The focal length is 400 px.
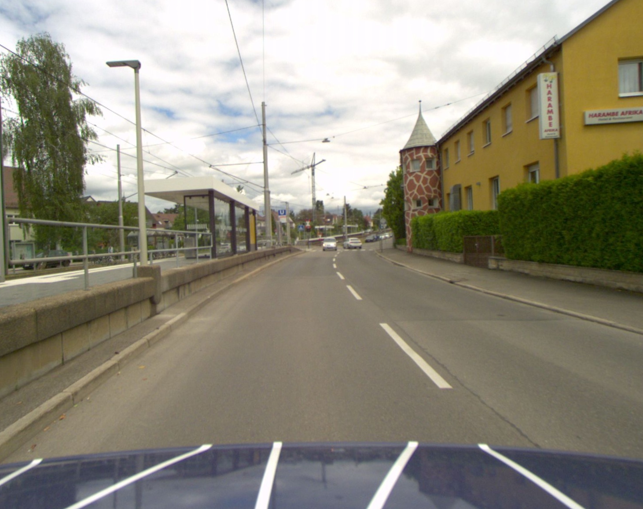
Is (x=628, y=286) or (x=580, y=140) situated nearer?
(x=628, y=286)

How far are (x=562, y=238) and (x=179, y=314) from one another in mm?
10534

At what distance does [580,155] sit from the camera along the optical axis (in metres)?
16.0

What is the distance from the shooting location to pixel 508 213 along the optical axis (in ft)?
47.9

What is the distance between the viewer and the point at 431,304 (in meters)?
10.3

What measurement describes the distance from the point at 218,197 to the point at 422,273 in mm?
9364

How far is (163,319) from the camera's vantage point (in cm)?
758

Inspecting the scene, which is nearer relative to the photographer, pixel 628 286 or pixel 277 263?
pixel 628 286

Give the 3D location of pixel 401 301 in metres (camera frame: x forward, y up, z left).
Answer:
(10.76, -1.20, -1.99)

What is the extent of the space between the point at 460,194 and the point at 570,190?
649 inches

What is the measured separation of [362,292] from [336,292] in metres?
0.83

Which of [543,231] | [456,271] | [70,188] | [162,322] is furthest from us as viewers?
[70,188]

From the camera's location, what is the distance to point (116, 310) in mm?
5523

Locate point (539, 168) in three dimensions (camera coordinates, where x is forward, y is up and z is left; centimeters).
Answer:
(1853, 376, -931)

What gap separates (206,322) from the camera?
7976 mm

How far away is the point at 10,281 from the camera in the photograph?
371cm

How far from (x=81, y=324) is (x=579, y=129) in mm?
17624

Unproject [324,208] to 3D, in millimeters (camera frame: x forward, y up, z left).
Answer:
(78953, 9105, 125)

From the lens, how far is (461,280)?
48.2ft

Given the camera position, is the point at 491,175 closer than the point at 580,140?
No

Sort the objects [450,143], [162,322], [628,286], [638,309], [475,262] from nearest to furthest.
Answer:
[162,322] < [638,309] < [628,286] < [475,262] < [450,143]

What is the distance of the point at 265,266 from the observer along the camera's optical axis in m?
21.3

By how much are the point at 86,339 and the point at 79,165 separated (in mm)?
23291
